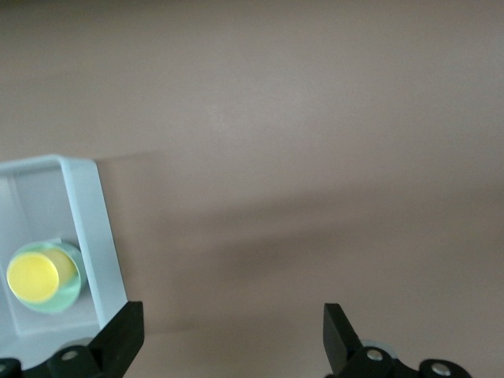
Estimate how far the bin at pixel column 88, row 224 sits to the left or right of the gripper tips. [inches] left by 9.1
Estimate how far the bowl at pixel column 72, row 283 sits to the left or right of the gripper tips. [inches] left by 11.3
tcp to the bin at pixel column 88, row 224 along the approach axis, how far
[inches] 10.8
how far ahead of the gripper tips is the bowl at pixel column 72, row 283 along its axis
[inches] 12.7
